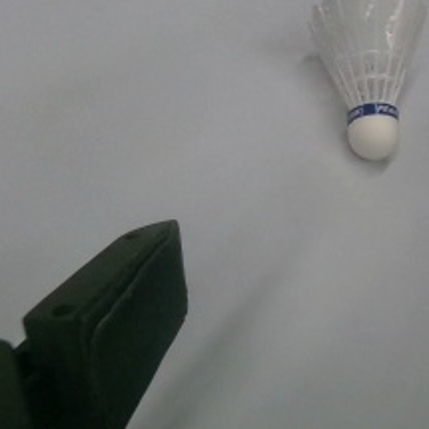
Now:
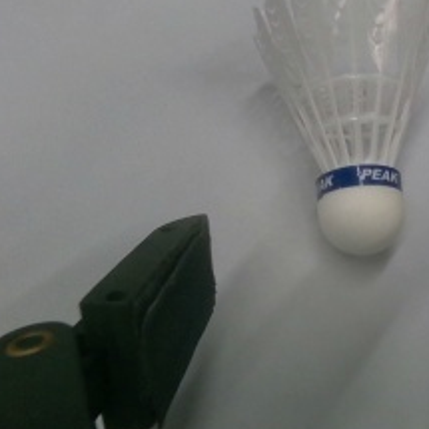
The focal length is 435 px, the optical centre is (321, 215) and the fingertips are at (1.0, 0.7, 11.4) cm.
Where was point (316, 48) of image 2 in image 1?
[354, 33]
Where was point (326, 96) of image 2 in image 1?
[358, 62]
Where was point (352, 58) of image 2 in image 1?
[375, 40]
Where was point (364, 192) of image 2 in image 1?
[378, 119]
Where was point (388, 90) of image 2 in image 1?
[394, 61]
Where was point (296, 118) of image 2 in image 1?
[334, 76]
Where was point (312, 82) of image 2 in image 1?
[350, 53]
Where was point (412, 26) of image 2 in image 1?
[409, 24]
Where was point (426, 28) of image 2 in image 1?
[417, 27]
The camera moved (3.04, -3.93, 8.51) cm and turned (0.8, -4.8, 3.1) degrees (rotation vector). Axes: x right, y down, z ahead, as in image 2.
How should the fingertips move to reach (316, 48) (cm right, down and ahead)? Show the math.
Same point in image 1: (354, 33)
Lens distortion: small
With the camera's turn undone = (354, 33) rotated by (-0.8, 4.8, -3.1) degrees = (381, 36)
Shift in x = 381 - 316 = 65 px
Pixels from centre = 381 - 321 = 60 px
Depth = (focal length * move right - pixels from centre * move ahead) / shift = (435 * 3.04 - 60 * 8.51) / 65 = (1322.4 - 510.6) / 65 = 811.8 / 65 = 12.5 cm
Right of the camera = (x - centre x) * depth / focal length = (316 - 321) * 12.5 / 435 = -0.1 cm
Down from the camera = (y - centre y) * depth / focal length = (48 - 215) * 12.5 / 435 = -4.8 cm
From the fingertips = (right, down, depth) - fingertips = (-0.1, -4.8, 12.5) - (1.0, 0.7, 11.4) = (-1.1, -5.5, 1.1) cm
Between the fingers? no
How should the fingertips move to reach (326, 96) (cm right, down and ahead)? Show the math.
Same point in image 1: (358, 62)
Lens distortion: small
With the camera's turn undone = (358, 62) rotated by (-0.8, 4.8, -3.1) degrees = (387, 65)
Shift in x = 387 - 326 = 61 px
Pixels from centre = 387 - 321 = 66 px
Depth = (focal length * move right - pixels from centre * move ahead) / shift = (435 * 3.04 - 66 * 8.51) / 61 = (1322.4 - 561.66) / 61 = 760.74 / 61 = 12.5 cm
Right of the camera = (x - centre x) * depth / focal length = (326 - 321) * 12.5 / 435 = 0.1 cm
Down from the camera = (y - centre y) * depth / focal length = (96 - 215) * 12.5 / 435 = -3.4 cm
From the fingertips = (right, down, depth) - fingertips = (0.1, -3.4, 12.5) - (1.0, 0.7, 11.4) = (-0.9, -4.1, 1.1) cm
Between the fingers? no
